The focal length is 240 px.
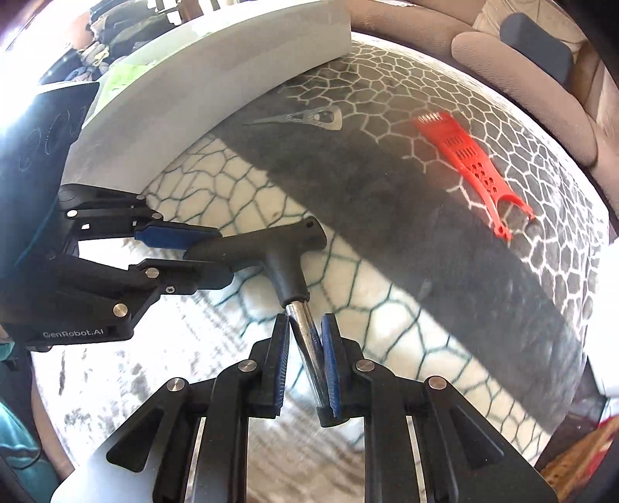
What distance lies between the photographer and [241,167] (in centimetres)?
19.4

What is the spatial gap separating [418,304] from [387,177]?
10.2 centimetres

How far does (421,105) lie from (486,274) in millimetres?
200

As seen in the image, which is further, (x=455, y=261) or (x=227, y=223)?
(x=227, y=223)

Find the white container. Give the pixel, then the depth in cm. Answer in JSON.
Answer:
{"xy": [216, 70], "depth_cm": 16.0}

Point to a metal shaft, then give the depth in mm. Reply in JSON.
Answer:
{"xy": [306, 329], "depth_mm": 117}

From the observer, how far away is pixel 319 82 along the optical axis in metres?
0.24

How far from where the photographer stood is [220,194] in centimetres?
18.6

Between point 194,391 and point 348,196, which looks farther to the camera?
point 348,196

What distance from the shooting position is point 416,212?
16.2cm

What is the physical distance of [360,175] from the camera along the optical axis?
178 mm

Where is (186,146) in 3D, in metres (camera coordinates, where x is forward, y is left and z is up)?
(0.202, 0.120, 0.113)

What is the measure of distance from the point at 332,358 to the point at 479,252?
14.2 cm

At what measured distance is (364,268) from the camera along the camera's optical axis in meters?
0.15

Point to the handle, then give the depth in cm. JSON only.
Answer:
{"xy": [271, 244], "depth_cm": 13.9}

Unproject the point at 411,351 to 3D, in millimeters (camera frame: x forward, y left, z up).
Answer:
(129, -66, -59)

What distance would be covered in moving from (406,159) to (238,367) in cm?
19.6

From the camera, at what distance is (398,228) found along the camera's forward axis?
0.522 ft

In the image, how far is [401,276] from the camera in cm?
14.7

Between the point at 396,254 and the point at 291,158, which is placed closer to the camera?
the point at 396,254

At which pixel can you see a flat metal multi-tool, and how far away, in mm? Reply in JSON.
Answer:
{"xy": [306, 115], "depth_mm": 210}
